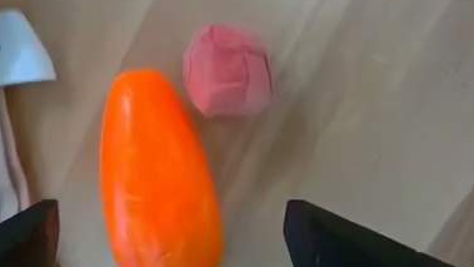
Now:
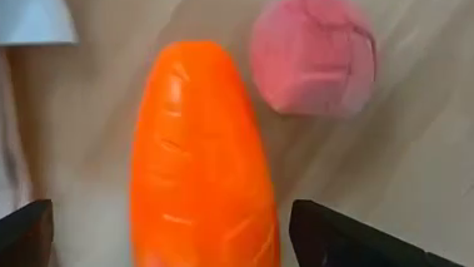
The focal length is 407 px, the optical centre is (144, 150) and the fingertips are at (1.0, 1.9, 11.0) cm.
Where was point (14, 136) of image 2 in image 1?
[14, 152]
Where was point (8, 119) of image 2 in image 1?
[8, 140]
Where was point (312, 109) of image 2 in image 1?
[226, 110]
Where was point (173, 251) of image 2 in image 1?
[137, 229]
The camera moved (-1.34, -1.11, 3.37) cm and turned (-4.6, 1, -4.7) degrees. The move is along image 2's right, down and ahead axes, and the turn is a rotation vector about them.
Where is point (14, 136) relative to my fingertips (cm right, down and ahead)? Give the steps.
Same point in image 1: (14, 152)
Lens distortion: small
With the camera's turn undone = (14, 152) rotated by (4.6, -1, 4.7) degrees = (7, 108)
Disparity in y = 108 - 136 = -28 px
Pixels from centre = 108 - 150 = -42 px
Depth = (focal length * move down - pixels from centre * move ahead) / disparity = (407 * (-1.11) - (-42) * 3.37) / (-28) = (-451.77 - (-141.54)) / (-28) = -310.23 / (-28) = 11.1 cm
Right of the camera = (x - centre x) * depth / focal length = (14 - 144) * 11.1 / 407 = -3.5 cm
Down from the camera = (y - centre y) * depth / focal length = (136 - 150) * 11.1 / 407 = -0.4 cm
Offset = (right, down, depth) - fingertips = (-3.5, -0.4, 11.1) - (1.0, 1.9, 11.0) = (-4.5, -2.3, 0.1) cm
If I closed now, would that point be between the fingertips? no
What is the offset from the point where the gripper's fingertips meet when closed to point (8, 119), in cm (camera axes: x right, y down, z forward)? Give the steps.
Same point in image 1: (8, 140)
Lens distortion: small
With the camera's turn undone = (8, 140) rotated by (4.6, -1, 4.7) degrees = (2, 95)
Disparity in y = 95 - 119 = -24 px
Pixels from centre = 95 - 150 = -55 px
Depth = (focal length * move down - pixels from centre * move ahead) / disparity = (407 * (-1.11) - (-55) * 3.37) / (-24) = (-451.77 - (-185.35)) / (-24) = -266.42 / (-24) = 11.1 cm
Right of the camera = (x - centre x) * depth / focal length = (8 - 144) * 11.1 / 407 = -3.7 cm
Down from the camera = (y - centre y) * depth / focal length = (119 - 150) * 11.1 / 407 = -0.8 cm
Offset = (right, down, depth) - fingertips = (-3.7, -0.8, 11.1) - (1.0, 1.9, 11.0) = (-4.7, -2.7, 0.1) cm
If I closed now, would that point be between the fingertips? no
